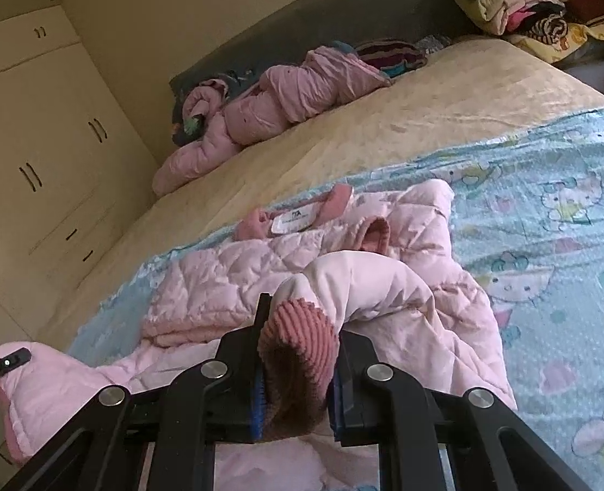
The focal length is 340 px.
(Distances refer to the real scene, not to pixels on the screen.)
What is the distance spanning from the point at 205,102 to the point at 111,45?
159.9 cm

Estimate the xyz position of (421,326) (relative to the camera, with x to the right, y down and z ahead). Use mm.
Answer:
(52, 36, 135)

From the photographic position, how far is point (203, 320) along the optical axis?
16.17 inches

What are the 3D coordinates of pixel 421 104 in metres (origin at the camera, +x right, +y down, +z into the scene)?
(0.351, -0.405, 0.870)

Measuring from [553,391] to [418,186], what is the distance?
0.32m

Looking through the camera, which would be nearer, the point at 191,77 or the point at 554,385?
the point at 554,385

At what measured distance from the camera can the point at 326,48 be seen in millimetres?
1266

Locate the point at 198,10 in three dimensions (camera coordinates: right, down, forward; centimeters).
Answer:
(-75.7, -171.3, 191.9)

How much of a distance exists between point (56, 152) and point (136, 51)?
106.7cm

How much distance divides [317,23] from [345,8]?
201 millimetres

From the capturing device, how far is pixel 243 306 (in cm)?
38.8

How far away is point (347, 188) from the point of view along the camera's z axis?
57.5 cm

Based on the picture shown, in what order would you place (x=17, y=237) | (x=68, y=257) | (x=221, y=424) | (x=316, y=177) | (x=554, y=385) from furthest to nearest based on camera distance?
(x=68, y=257), (x=17, y=237), (x=316, y=177), (x=554, y=385), (x=221, y=424)

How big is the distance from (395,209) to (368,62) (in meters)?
1.14

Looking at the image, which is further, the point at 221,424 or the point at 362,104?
the point at 362,104

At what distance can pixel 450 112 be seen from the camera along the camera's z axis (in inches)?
28.51

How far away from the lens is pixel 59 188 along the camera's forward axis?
1.99 metres

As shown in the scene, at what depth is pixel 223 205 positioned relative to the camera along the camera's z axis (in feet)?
3.38

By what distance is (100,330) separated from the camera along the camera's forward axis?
73.4 centimetres

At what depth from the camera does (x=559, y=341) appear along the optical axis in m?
0.21

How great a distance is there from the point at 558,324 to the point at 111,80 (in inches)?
132.23

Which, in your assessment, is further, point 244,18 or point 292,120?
point 244,18

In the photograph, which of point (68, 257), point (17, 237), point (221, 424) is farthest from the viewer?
point (68, 257)
